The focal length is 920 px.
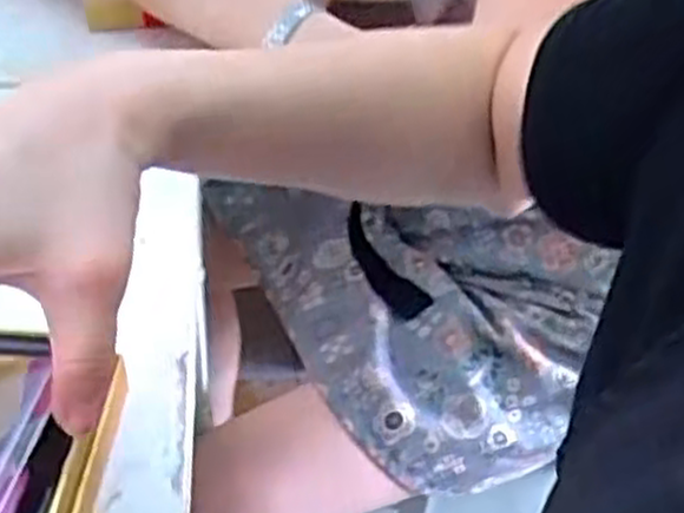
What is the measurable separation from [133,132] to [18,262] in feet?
0.19

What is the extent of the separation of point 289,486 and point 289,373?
0.74m

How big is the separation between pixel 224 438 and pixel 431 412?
0.16 metres

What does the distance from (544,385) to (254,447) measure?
0.23 meters

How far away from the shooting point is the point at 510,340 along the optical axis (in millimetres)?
712

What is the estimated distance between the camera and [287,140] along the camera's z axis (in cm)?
36.8

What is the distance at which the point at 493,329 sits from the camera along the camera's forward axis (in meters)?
0.71

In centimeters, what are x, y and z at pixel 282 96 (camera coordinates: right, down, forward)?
(-2.3, -5.9, 35.7)

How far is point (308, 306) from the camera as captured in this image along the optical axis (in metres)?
0.81

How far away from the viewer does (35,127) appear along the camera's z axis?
0.969ft

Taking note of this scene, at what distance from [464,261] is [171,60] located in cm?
48.2

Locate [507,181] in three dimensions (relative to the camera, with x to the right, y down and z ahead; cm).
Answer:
(7.6, -3.4, 43.3)

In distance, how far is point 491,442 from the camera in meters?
0.70

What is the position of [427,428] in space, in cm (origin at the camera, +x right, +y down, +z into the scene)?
(6.5, 13.1, 68.7)

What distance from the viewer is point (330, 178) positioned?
15.61 inches

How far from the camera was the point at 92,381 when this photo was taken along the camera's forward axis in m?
0.29

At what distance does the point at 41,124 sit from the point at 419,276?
0.52 meters

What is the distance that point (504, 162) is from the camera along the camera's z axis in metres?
0.43
